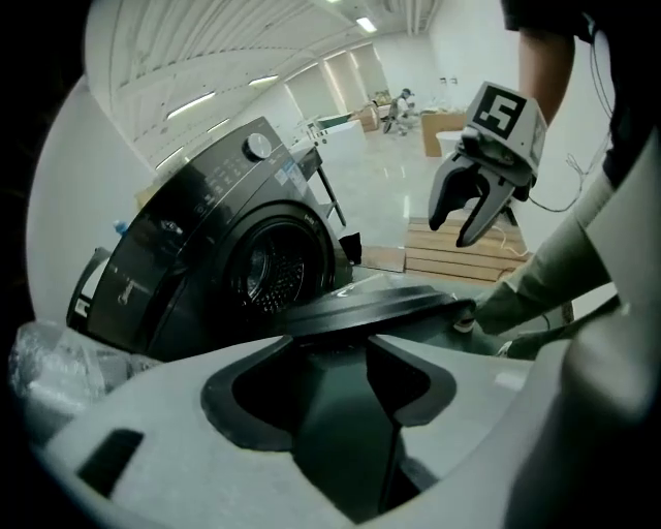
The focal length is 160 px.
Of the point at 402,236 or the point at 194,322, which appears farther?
the point at 402,236

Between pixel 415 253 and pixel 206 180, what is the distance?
1.133m

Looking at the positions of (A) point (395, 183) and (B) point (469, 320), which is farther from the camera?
(A) point (395, 183)

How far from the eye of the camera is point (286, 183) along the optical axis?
0.390m

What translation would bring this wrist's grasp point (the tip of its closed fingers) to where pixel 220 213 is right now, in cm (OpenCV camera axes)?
(-21.7, -14.1, 14.4)

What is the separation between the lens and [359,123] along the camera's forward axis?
251.7 centimetres

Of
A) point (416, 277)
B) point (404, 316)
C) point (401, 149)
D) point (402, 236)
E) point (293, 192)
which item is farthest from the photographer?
point (401, 149)

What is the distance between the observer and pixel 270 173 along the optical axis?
34.0 centimetres

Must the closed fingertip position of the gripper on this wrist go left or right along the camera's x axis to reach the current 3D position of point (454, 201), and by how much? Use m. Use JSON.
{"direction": "right", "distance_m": 0.176}

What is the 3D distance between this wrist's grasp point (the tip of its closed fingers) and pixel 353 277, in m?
0.831

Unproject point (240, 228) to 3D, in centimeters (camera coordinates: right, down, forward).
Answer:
(-19.0, -6.5, 29.8)

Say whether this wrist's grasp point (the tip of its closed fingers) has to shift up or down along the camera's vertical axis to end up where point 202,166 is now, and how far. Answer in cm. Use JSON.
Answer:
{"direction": "up", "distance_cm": 22.1}

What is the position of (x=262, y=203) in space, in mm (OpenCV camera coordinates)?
(-157, -132, 334)

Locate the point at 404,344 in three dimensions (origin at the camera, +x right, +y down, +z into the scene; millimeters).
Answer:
(39, 44, 71)

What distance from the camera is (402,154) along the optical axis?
2.215 m

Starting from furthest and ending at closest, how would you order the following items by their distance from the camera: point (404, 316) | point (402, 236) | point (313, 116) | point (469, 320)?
point (313, 116) → point (402, 236) → point (469, 320) → point (404, 316)

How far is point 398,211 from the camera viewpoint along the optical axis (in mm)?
1539

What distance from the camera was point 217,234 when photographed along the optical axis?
255 millimetres

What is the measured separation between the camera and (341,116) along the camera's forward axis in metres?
3.663

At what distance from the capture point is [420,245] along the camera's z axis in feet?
3.406

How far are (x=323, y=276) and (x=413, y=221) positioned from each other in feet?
3.473

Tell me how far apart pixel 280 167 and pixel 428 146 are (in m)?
2.607

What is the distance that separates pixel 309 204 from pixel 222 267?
0.316 metres

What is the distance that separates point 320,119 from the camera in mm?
4138

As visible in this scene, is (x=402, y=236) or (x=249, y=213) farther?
(x=402, y=236)

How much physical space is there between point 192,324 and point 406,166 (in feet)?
8.782

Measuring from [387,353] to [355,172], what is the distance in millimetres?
2771
